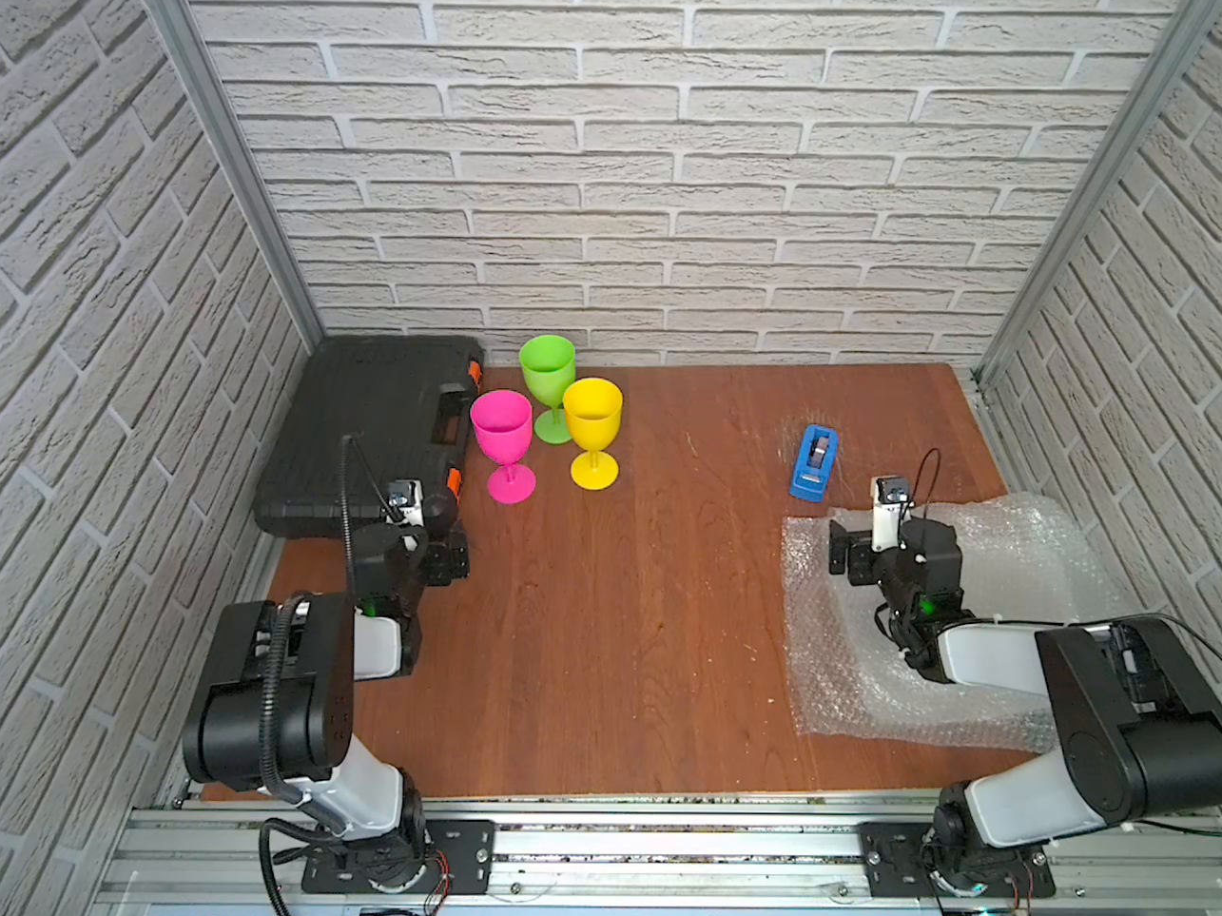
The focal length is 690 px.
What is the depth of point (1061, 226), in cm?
102.3
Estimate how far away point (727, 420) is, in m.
1.163
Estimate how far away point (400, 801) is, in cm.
66.1
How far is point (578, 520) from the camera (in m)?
1.033
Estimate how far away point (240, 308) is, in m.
0.986
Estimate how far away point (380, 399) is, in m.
1.096
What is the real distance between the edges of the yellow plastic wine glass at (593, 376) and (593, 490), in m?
0.193
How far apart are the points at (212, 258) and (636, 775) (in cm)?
85.8
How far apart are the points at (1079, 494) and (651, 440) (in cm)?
64.4
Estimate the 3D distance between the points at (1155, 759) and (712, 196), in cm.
82.7
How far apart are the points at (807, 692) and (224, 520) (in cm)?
81.4
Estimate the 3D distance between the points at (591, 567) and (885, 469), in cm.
50.1
